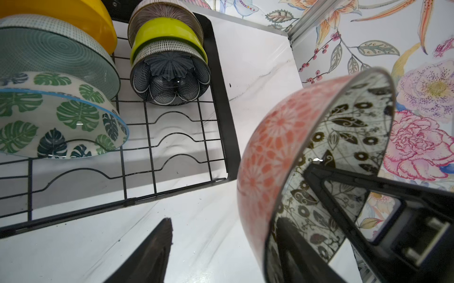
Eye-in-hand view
Find the left/right offset of the dark blue bowl seen at column 172, row 78 relative to the tips of the gripper. Round it.
9 cm to the left

Alignment to the ribbed bowl seen at column 164, row 12, two components please: lateral and vertical. Round it.
8 cm to the left; 13 cm up

How far forward must the end effector still travel before its fingertips draw even with the leaf bowl seen at column 61, row 114? Round it.
13 cm

in the cam frame, jaws up or down toward the dark blue bowl seen at column 172, row 78
up

left or right to line up w/ the leaf bowl seen at column 61, row 114?
left

gap between jaw tips and the smooth lime bowl seen at column 167, row 31? Round it.
22 cm

Is the glossy yellow bowl seen at column 73, row 19 less than 20 cm away from the gripper tips or not?
no

Measured only along the gripper's pointing direction, how far away from the fingertips is the ribbed bowl seen at column 164, row 12? Round it.
20 cm

